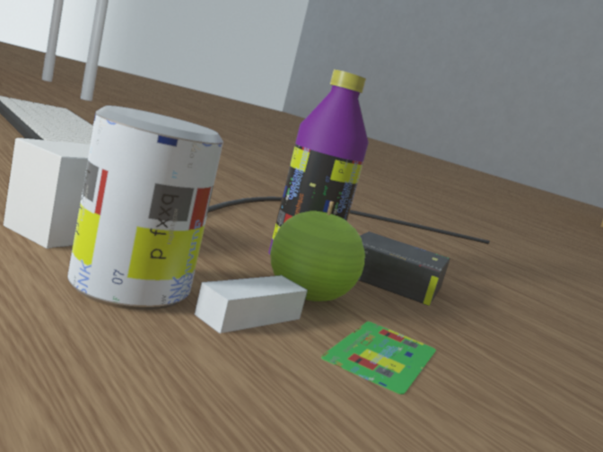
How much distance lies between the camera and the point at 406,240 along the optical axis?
72.8 centimetres

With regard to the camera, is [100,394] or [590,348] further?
[590,348]

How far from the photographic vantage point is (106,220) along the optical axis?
31.0 centimetres

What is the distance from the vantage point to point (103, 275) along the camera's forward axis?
1.038 ft

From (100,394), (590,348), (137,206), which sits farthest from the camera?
(590,348)

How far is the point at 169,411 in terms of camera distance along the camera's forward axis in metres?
0.24

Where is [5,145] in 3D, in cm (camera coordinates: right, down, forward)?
(-35.7, -9.7, 68.0)

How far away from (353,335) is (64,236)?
217 mm

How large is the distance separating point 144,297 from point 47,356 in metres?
0.07

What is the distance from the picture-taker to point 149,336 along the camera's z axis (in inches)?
11.76

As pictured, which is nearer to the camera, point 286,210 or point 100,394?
point 100,394

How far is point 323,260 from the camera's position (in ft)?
1.24

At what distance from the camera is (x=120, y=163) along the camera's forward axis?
302 millimetres

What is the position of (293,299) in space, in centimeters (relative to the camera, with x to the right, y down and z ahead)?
(-0.5, 5.0, 36.1)

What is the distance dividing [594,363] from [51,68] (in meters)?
1.80

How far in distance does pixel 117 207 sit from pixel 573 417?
0.30 m

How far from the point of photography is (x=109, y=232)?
31.1cm

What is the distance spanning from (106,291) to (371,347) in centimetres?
16.7

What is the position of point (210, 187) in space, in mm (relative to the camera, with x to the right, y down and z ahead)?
(-56, -23, 335)

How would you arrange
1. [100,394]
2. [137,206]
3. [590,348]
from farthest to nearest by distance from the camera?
[590,348] > [137,206] > [100,394]

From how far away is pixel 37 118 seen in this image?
83.6 cm

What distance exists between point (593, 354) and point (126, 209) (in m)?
0.40
